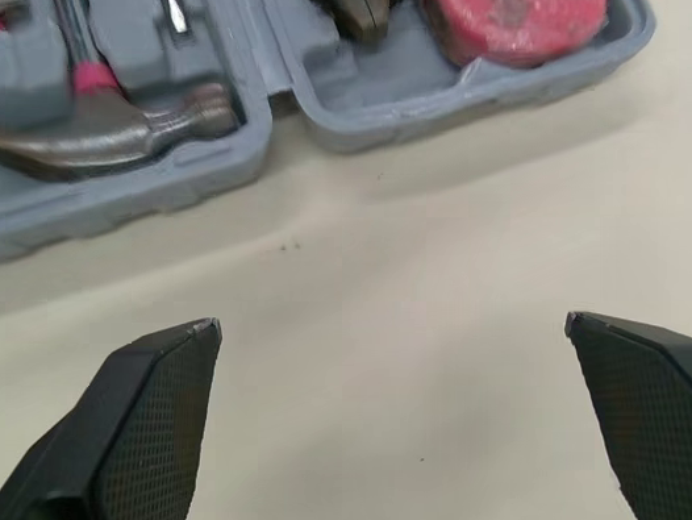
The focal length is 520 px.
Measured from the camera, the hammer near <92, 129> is fifteen centimetres away.
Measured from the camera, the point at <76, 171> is fifteen centimetres away.
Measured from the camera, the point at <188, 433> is eight centimetres away.
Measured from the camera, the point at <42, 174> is fifteen centimetres away.
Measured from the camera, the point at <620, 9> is eighteen centimetres away.
